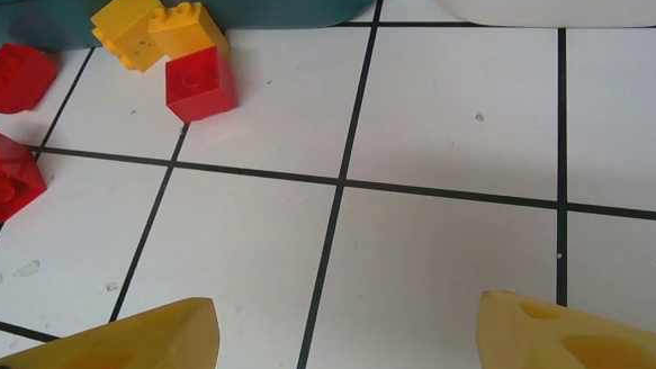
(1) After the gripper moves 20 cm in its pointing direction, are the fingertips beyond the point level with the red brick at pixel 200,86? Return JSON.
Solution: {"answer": true}
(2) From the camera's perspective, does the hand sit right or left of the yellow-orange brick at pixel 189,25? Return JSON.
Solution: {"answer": "right"}
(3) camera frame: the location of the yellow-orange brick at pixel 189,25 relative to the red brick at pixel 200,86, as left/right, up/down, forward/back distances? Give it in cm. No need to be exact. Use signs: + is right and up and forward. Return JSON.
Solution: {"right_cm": -1, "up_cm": 3, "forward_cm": 0}
